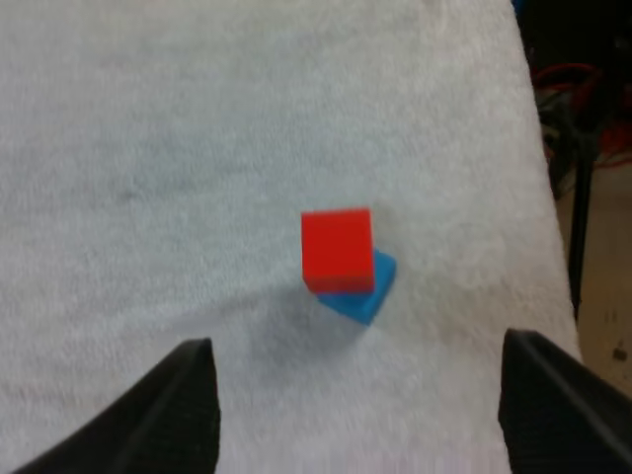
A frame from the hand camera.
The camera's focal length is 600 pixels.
Under 660 mm from the camera, the red cube at x=336, y=251? Answer yes or no.
Answer:
Yes
How much distance separates the camera from the blue cube at x=362, y=295? Use millimeters.
Answer:
Around 352 mm
how far away is the blue cube at x=362, y=295 from the red cube at x=336, y=251
Use millimeters.
Answer:
Around 43 mm
What is the Euclidean distance between pixel x=615, y=426 and pixel x=332, y=247? Use millimeters.
Answer:
Around 244 mm
How much distance separates the camera from pixel x=124, y=95? Use millimeters.
Answer:
Around 448 mm
Pixel x=332, y=247 or pixel x=530, y=359: which one is nearer the camera?
Answer:
Pixel x=530, y=359
Tell me how far into the scene pixel x=284, y=37 sits, measured from the camera. Use millimeters.
Answer:
Around 454 mm
